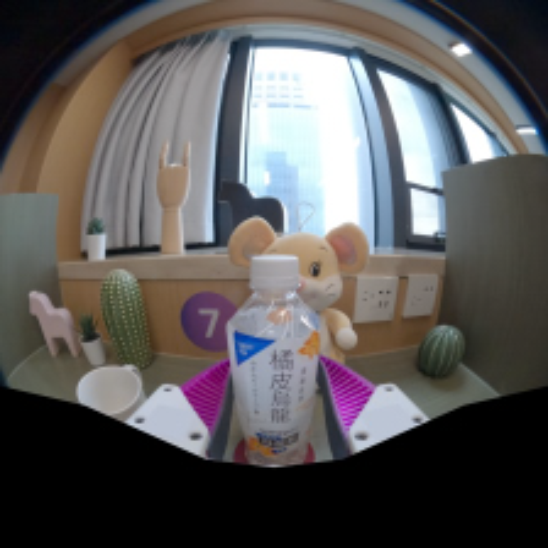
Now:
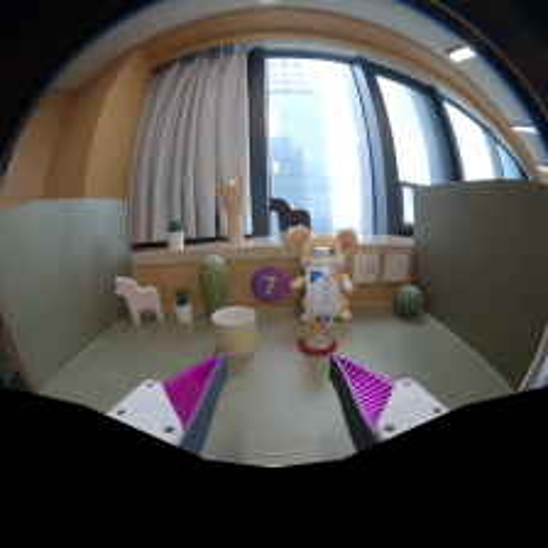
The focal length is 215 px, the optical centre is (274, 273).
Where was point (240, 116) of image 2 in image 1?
[211, 97]
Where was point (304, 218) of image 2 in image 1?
[270, 210]
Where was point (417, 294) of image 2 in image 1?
[456, 338]
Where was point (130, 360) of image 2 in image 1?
out of view
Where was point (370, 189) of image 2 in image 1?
[371, 192]
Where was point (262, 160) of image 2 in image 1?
[236, 150]
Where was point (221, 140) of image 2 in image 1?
[182, 124]
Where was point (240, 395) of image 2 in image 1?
out of view
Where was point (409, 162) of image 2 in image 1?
[416, 162]
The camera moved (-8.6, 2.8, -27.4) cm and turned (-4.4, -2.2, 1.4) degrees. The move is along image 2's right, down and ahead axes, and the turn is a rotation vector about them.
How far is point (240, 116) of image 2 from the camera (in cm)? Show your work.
In image 1: (211, 97)
Lens distortion: too large to triangulate
Depth by eye ~ 84.1 cm
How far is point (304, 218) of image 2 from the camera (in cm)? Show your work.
In image 1: (270, 210)
Lens distortion: small
With the camera's turn undone = (270, 210) rotated by (4.4, 2.2, -1.4) degrees = (276, 192)
Shift in x = 276 - 304 = -28 px
Pixels from centre = 276 - 274 = 2 px
Depth = (focal length * move right - pixels from centre * move ahead) / shift = (215 * (-8.6) - 2 * (-27.4)) / (-28) = (-1849 - (-54.8)) / (-28) = -1794.2 / (-28) = 64.1 cm
